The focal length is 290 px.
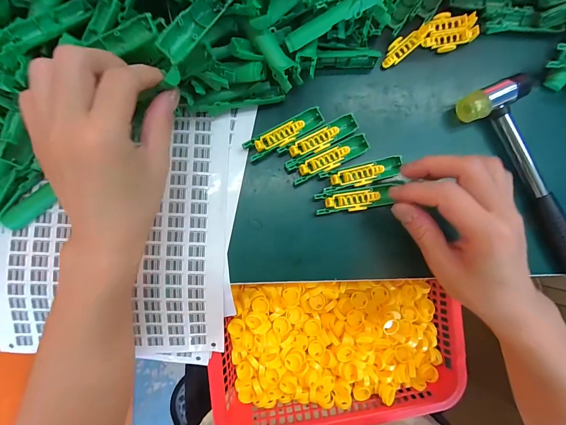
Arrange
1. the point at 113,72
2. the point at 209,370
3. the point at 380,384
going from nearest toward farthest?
the point at 113,72 → the point at 209,370 → the point at 380,384

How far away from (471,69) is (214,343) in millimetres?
369

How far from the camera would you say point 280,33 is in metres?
0.25

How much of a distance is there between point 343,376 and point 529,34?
1.318 feet

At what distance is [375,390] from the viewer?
0.33 meters

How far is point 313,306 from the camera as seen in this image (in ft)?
1.15

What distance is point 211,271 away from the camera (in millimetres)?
263

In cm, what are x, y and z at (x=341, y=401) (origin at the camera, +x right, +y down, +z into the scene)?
(6.7, 21.5, 32.5)

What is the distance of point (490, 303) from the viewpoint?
0.665ft

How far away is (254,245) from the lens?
0.27 meters

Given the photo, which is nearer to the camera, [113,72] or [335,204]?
[113,72]

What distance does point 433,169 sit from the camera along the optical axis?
21.2cm

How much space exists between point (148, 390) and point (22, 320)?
2.843 ft

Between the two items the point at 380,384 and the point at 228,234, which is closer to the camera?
the point at 228,234

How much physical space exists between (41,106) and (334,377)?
1.181 ft

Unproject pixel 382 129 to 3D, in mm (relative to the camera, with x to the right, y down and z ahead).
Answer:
(96, -79, 274)

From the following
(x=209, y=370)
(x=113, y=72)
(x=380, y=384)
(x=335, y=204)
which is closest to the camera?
(x=113, y=72)

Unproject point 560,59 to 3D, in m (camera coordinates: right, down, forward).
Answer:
(0.258, -0.143, 0.266)

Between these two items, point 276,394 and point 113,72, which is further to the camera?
point 276,394

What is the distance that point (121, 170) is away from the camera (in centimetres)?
17.3

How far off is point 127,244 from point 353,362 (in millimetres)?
272

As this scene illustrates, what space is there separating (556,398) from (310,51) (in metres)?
0.33

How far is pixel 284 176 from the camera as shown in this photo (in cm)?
27.2
